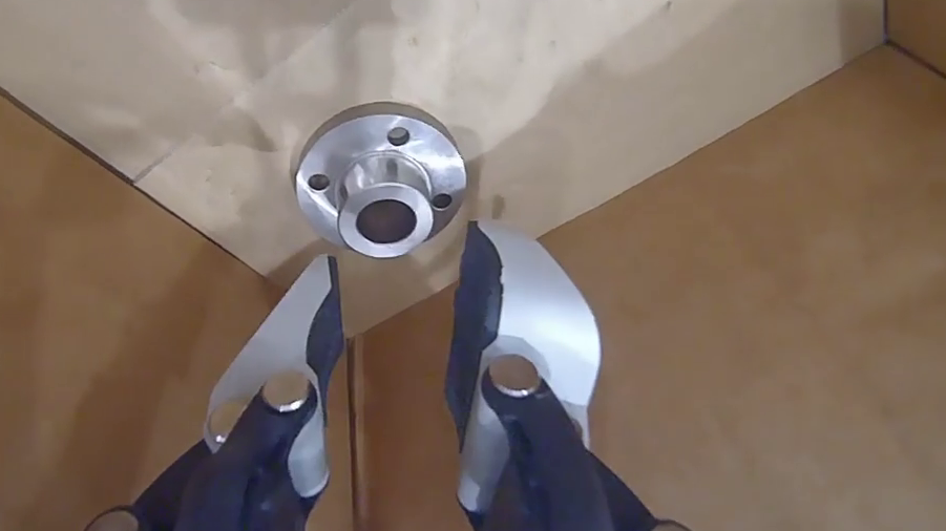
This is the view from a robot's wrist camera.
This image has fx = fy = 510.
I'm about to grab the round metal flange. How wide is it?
Around 54 millimetres across.

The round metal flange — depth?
Maybe 154 millimetres.

